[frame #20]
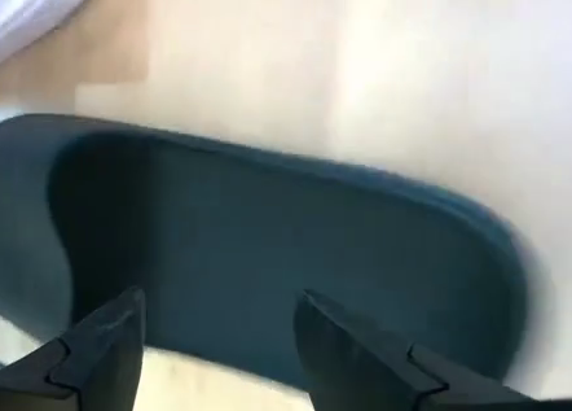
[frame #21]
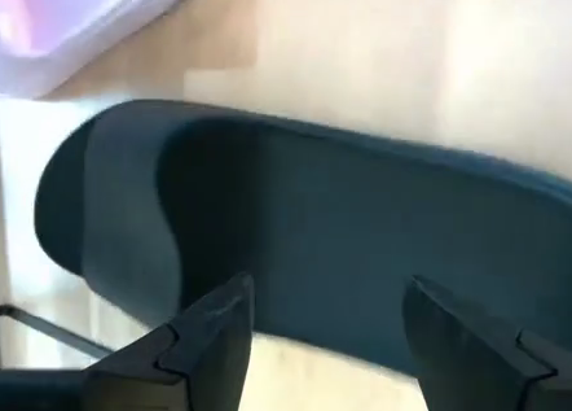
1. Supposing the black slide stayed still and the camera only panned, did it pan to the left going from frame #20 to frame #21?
yes
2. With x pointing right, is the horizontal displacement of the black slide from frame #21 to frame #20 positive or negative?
negative
